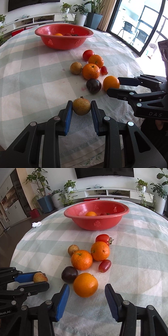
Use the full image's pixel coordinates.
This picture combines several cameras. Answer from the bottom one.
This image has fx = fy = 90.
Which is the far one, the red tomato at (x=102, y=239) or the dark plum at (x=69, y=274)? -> The red tomato
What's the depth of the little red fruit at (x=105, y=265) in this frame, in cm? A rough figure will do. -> 15 centimeters
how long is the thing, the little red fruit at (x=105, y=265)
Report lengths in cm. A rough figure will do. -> 3 centimeters
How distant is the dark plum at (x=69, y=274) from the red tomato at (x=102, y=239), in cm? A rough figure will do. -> 10 centimeters
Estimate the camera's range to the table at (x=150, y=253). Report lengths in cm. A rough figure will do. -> 16 centimeters
